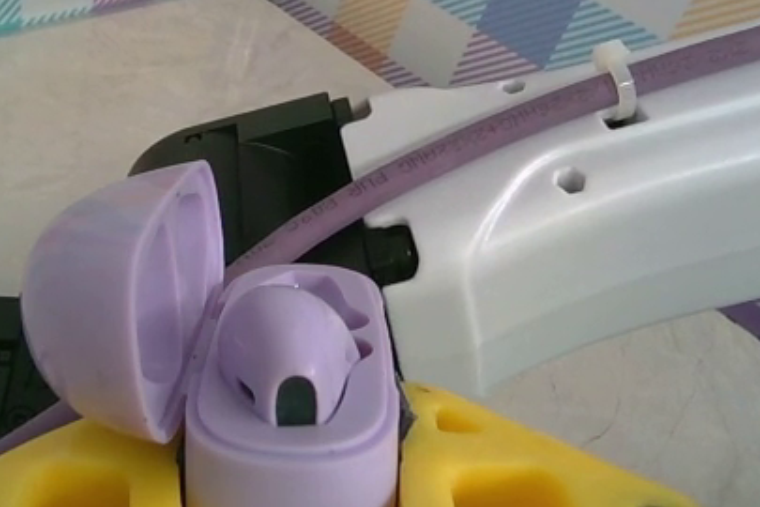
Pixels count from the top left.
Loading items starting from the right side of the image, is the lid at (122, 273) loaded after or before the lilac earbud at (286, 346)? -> After.
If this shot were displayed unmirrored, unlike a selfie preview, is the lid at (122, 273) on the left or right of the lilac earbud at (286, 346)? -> Left.
